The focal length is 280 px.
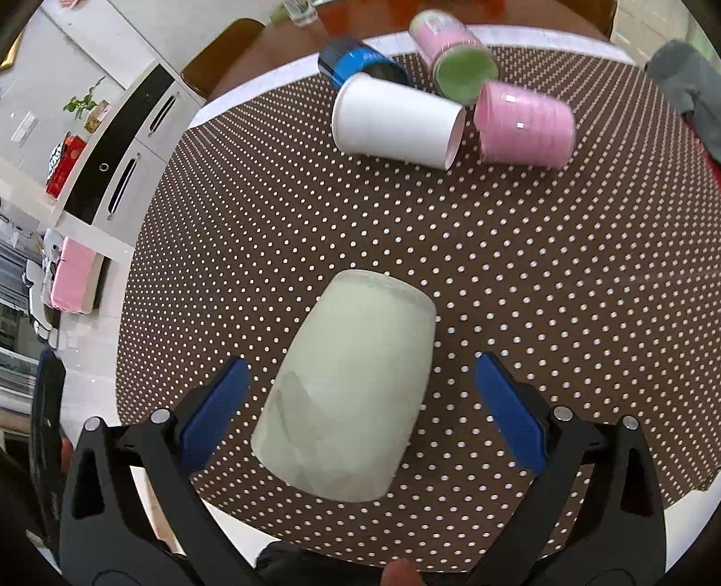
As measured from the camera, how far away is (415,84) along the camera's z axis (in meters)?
0.246

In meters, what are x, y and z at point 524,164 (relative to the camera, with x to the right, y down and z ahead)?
(0.127, -0.098, 0.173)

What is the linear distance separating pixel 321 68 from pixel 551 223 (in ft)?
0.968

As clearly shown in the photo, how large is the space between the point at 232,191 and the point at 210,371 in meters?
0.200

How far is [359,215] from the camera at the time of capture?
220 mm

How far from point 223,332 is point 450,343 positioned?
0.195 metres

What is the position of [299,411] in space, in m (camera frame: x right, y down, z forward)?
(-0.026, 0.050, 0.109)

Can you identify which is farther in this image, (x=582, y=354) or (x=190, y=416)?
(x=582, y=354)

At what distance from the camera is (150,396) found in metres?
0.253

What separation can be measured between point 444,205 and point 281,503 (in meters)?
0.271

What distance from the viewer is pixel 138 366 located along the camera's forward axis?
27.2cm

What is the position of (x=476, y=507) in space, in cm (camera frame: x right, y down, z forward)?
(7.7, 14.4, 13.5)

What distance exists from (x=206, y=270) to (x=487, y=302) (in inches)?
10.54

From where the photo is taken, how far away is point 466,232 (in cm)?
18.8

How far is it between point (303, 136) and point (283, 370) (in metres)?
0.262

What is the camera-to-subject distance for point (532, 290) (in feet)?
0.533

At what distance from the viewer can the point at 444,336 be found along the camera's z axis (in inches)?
6.90

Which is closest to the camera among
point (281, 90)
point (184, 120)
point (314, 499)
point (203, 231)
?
point (314, 499)

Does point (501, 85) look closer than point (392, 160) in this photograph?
Yes

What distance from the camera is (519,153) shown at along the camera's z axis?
0.159m

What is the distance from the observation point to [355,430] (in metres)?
0.106

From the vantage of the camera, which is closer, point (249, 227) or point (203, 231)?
point (249, 227)

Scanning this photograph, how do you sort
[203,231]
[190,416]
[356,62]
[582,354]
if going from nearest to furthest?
[190,416]
[582,354]
[356,62]
[203,231]
